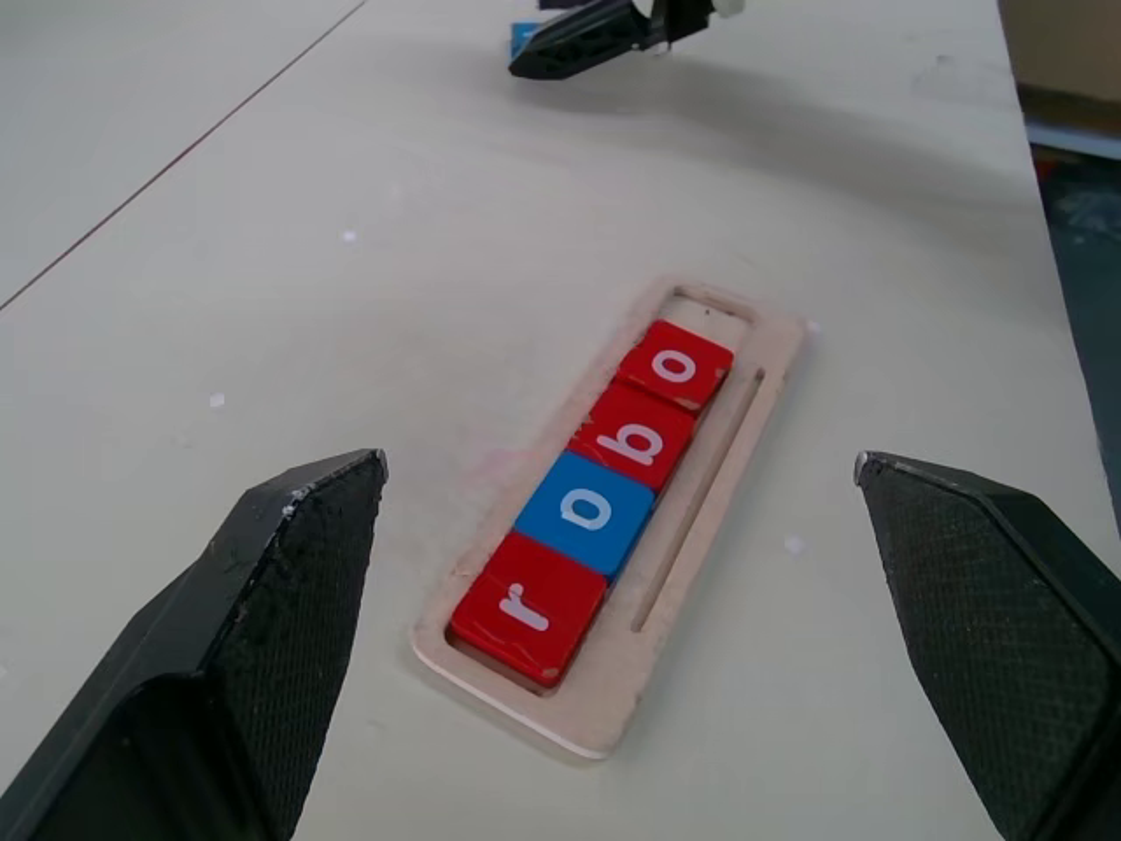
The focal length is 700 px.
[request] For a two-finger grasp, how wide is the block at 528,612? A rough figure will do.
[reply] 3 cm
[request] camera to the block at 528,612 distance pls
(A) 18 cm (B) 10 cm (C) 3 cm (D) 5 cm
[reply] (A)
